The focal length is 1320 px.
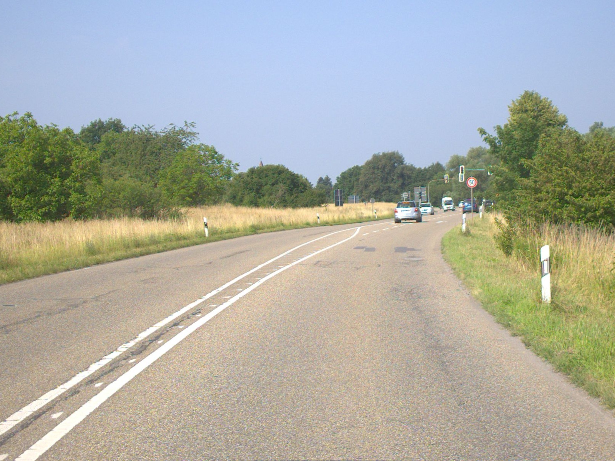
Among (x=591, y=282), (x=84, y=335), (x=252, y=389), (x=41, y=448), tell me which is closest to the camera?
(x=41, y=448)

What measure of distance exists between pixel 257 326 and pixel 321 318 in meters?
1.61

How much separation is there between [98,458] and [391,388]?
3944 millimetres

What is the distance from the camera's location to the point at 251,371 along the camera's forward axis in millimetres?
12565

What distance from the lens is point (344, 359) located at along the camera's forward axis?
13569 millimetres

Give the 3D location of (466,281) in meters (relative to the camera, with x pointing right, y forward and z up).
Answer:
(3.31, 27.42, -1.06)

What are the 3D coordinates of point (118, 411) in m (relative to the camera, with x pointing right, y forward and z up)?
(-1.42, 9.90, -1.35)

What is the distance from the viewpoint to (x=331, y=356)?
45.4 ft

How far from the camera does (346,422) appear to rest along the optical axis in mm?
9592

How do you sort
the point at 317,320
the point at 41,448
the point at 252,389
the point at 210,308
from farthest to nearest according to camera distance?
the point at 210,308 > the point at 317,320 > the point at 252,389 > the point at 41,448

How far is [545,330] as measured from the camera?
50.3 ft

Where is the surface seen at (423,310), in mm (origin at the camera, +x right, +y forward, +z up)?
(1800, 20524, -1242)

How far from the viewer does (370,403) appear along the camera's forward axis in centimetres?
1064

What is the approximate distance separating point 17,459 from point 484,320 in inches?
454

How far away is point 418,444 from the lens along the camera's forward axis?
344 inches

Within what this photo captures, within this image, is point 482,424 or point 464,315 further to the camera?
point 464,315

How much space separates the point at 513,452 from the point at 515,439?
0.36 metres

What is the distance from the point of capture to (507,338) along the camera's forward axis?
53.0ft

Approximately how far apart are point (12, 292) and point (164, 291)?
2.66 meters

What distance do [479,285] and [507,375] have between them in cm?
1266

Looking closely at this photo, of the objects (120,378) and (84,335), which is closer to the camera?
(120,378)

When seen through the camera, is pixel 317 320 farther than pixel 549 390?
Yes

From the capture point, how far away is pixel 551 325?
15.5 m
